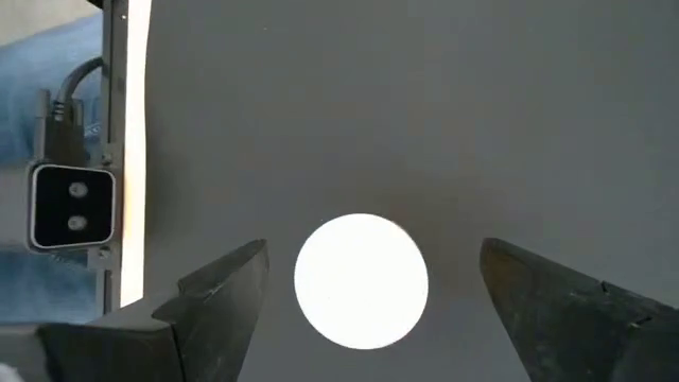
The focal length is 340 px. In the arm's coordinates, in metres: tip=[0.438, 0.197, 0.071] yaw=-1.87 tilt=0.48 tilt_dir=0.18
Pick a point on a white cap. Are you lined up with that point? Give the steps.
White cap: pixel (361, 281)
Going straight down, the gripper lands at: (378, 248)
Offset right in the picture: about -0.006 m
Offset up in the picture: about -0.011 m
Picture right, in the arm's axes = (cos(yaw), sin(yaw)) = (cos(-1.87), sin(-1.87)) = (-0.295, -0.956)
Picture up, in the arm's axes = (-sin(yaw), cos(yaw)) = (0.956, -0.295)
Move = offset right * picture right + offset up * picture up = -0.006 * (-0.295, -0.956) + (-0.011) * (0.956, -0.295) = (-0.009, 0.009) m
New position = tip + move = (0.438, 0.197) + (-0.009, 0.009) = (0.429, 0.206) m
Length of the move = sqrt((-0.009)^2 + 0.009^2) = 0.013 m
Lined up (within 0.02 m)? 0.013 < 0.02, so yes
